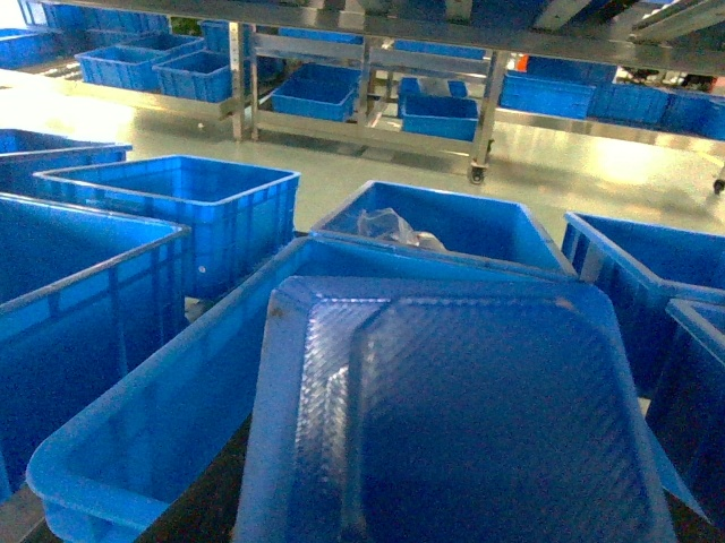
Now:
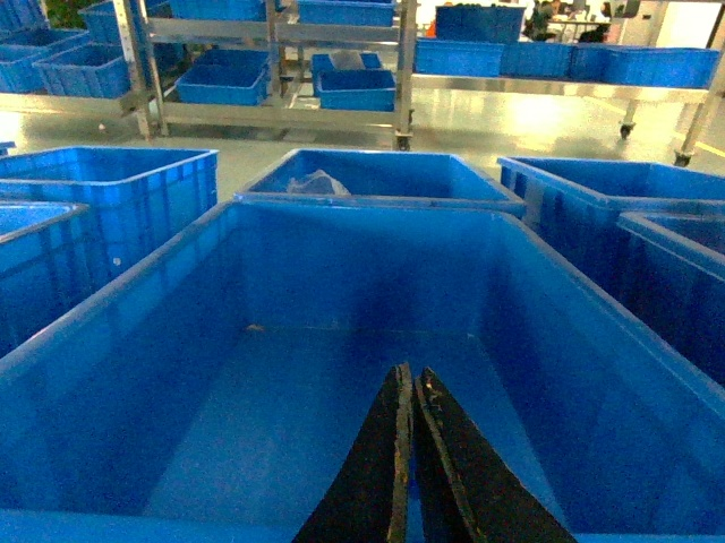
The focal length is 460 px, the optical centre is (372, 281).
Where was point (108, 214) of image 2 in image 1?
[201, 229]
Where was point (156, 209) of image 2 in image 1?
[241, 227]
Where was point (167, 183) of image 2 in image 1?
[253, 204]
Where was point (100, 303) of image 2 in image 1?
[197, 333]
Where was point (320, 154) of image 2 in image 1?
[393, 188]
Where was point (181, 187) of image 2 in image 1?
[265, 206]
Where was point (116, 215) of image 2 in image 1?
[208, 230]
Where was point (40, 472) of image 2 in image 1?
[142, 462]
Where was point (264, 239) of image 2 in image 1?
[330, 274]
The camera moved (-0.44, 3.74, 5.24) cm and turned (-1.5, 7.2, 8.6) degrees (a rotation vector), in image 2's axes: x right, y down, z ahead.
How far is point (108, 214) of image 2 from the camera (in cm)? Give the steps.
Same point in image 1: (201, 229)
Lens distortion: small
With the camera's turn undone = (201, 229) rotated by (1.5, -7.2, -8.6) degrees = (124, 246)
Shift in y = 246 − 214 = 32 px
Pixels from centre = 246 − 281 = -35 px
Depth = (focal length × move down − pixels from centre × move ahead) / shift = (460 × 3.74 − (-35) × 5.24) / 32 = (1720.4 − (-183.4)) / 32 = 1903.8 / 32 = 59.5 cm
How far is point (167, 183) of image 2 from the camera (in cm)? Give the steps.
Same point in image 1: (253, 204)
Lens distortion: small
With the camera's turn undone = (253, 204) rotated by (1.5, -7.2, -8.6) degrees = (177, 212)
Shift in y = 212 − 183 = 29 px
Pixels from centre = 212 − 281 = -69 px
Depth = (focal length × move down − pixels from centre × move ahead) / shift = (460 × 3.74 − (-69) × 5.24) / 29 = (1720.4 − (-361.56)) / 29 = 2081.96 / 29 = 71.8 cm
